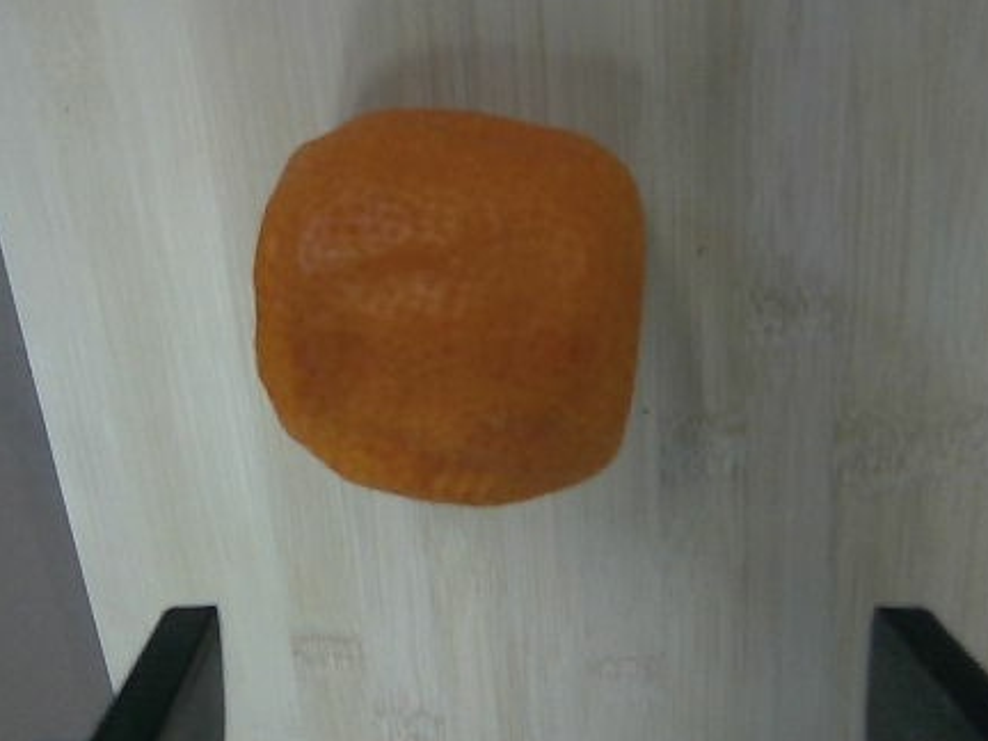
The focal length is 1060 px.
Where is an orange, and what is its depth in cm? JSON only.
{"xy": [451, 252], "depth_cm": 16.6}
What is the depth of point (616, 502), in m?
0.250
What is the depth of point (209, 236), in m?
0.240
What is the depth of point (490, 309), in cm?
16.5
